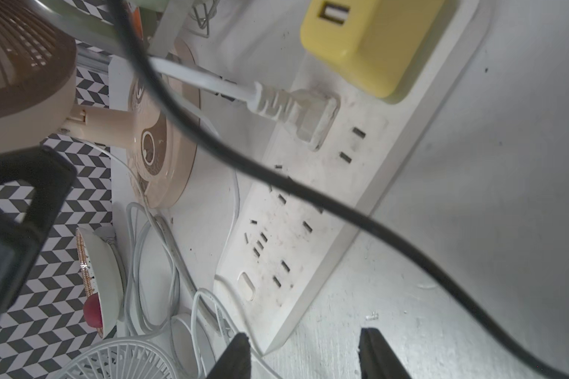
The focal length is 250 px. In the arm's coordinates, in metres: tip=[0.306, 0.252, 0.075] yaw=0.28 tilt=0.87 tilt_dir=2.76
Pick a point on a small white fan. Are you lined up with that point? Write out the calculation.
Small white fan: pixel (124, 375)
Where the gripper would land if lowered vertically: (360, 293)
Error right in the picture ≈ -0.222 m
Error up in the picture ≈ -0.117 m
Picture right, in the arm's axes = (cos(yaw), sin(yaw)) = (cos(0.28), sin(0.28)) = (0.961, 0.276)
Picture up, in the arm's axes = (-sin(yaw), cos(yaw)) = (-0.276, 0.961)
Move = error right · picture right + error up · picture up = -0.222 · (0.961, 0.276) + (-0.117) · (-0.276, 0.961) = (-0.181, -0.174) m
New position = tip + move = (0.306, 0.252) + (-0.181, -0.174) = (0.125, 0.078) m
Length of the move = √((-0.181)² + (-0.174)²) = 0.251 m
Lined up (within 0.02 m)? 0.251 ≥ 0.02, so no
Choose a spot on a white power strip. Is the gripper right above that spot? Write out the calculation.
White power strip: pixel (289, 242)
Where the gripper would land if lowered vertically: (360, 293)
Error right in the picture ≈ -0.033 m
Error up in the picture ≈ 0.025 m
Picture right, in the arm's axes = (cos(yaw), sin(yaw)) = (cos(0.28), sin(0.28)) = (0.961, 0.276)
Picture up, in the arm's axes = (-sin(yaw), cos(yaw)) = (-0.276, 0.961)
Move = error right · picture right + error up · picture up = -0.033 · (0.961, 0.276) + 0.025 · (-0.276, 0.961) = (-0.039, 0.015) m
New position = tip + move = (0.306, 0.252) + (-0.039, 0.015) = (0.267, 0.267) m
Length of the move = √((-0.039)² + 0.015²) = 0.042 m
Lined up (within 0.02 m)? 0.042 ≥ 0.02, so no
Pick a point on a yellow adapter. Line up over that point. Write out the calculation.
Yellow adapter: pixel (373, 9)
Where the gripper would land if lowered vertically: (360, 293)
Error right in the picture ≈ 0.034 m
Error up in the picture ≈ 0.100 m
Picture right, in the arm's axes = (cos(yaw), sin(yaw)) = (cos(0.28), sin(0.28)) = (0.961, 0.276)
Picture up, in the arm's axes = (-sin(yaw), cos(yaw)) = (-0.276, 0.961)
Move = error right · picture right + error up · picture up = 0.034 · (0.961, 0.276) + 0.100 · (-0.276, 0.961) = (0.005, 0.105) m
New position = tip + move = (0.306, 0.252) + (0.005, 0.105) = (0.311, 0.357) m
Length of the move = √(0.005² + 0.105²) = 0.105 m
Lined up before moving (within 0.02 m)? 0.105 ≥ 0.02, so no
